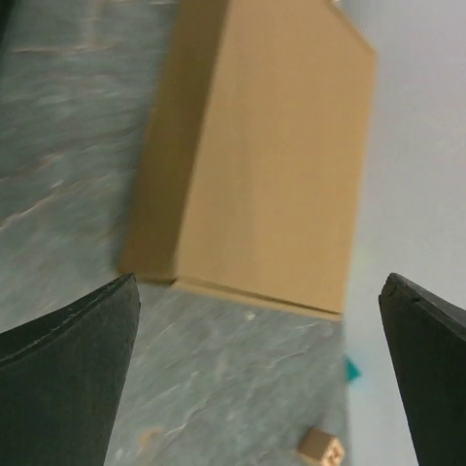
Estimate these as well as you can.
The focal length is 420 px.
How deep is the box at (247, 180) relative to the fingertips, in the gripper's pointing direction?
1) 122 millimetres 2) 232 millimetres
1
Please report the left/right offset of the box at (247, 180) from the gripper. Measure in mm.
left: 10 millimetres
